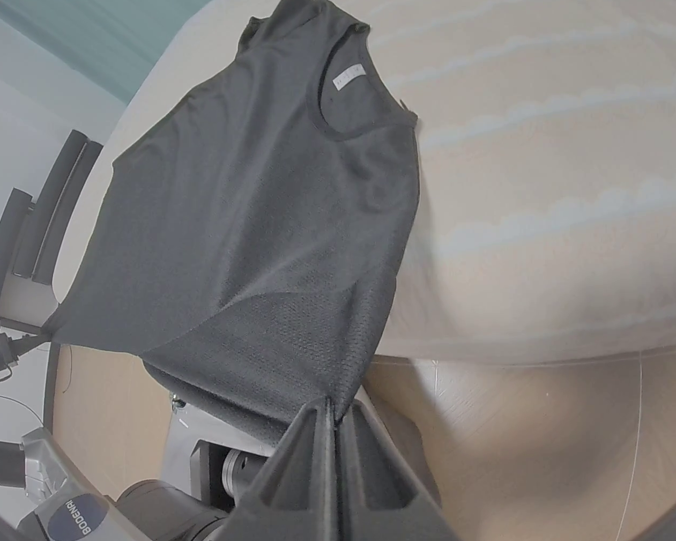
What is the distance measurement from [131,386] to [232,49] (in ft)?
4.35

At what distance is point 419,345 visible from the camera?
187 millimetres

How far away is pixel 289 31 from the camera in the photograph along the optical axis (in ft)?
1.05

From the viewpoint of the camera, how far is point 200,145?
0.33m

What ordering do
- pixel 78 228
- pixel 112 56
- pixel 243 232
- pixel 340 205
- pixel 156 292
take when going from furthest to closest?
pixel 112 56 > pixel 78 228 > pixel 156 292 > pixel 243 232 > pixel 340 205

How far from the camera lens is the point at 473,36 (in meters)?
0.18

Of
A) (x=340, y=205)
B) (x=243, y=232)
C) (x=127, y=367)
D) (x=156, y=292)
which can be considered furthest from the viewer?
(x=127, y=367)

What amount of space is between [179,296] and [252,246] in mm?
101

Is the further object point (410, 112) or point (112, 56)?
point (112, 56)

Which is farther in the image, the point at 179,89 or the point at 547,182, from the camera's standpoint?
the point at 179,89

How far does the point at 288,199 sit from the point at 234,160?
11.2 centimetres

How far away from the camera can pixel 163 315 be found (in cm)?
24.5

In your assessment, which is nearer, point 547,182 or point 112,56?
point 547,182

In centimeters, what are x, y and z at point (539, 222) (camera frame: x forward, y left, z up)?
(13.1, -11.1, 2.5)

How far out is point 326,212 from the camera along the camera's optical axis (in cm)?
18.7

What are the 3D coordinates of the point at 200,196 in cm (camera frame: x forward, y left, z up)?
(28.3, 15.4, 8.2)

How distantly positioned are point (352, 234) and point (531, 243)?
0.10 metres

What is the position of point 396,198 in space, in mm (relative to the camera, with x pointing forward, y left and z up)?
(162, -36, 43)

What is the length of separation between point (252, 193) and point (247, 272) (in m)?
0.07

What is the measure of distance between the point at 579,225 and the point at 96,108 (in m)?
3.11

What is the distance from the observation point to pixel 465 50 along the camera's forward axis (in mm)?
183

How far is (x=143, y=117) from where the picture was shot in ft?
1.86

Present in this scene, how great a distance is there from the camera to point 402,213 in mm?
157
